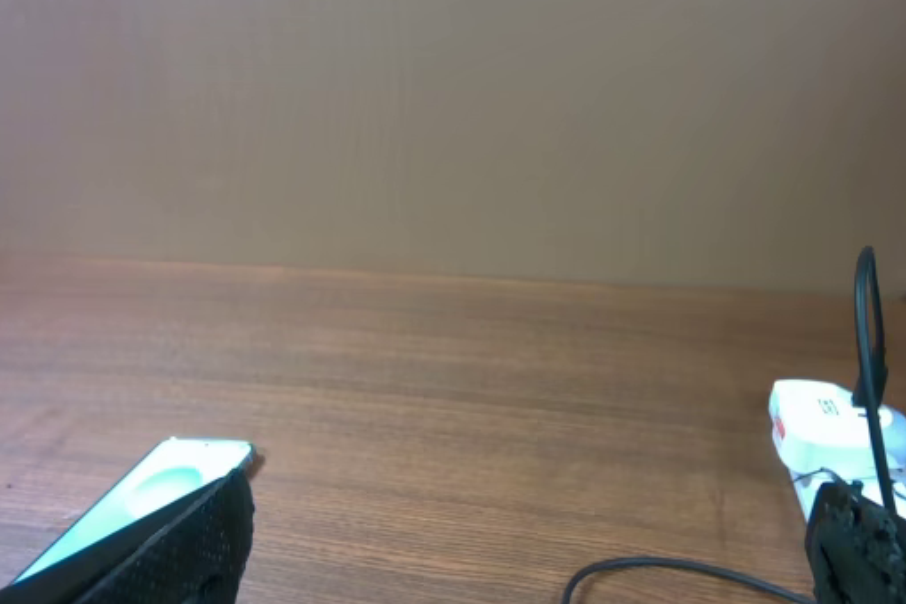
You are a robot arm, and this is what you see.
Input: Give the straight-line distance between the phone and the tool tip.
Output: Looks like 36.1 centimeters.
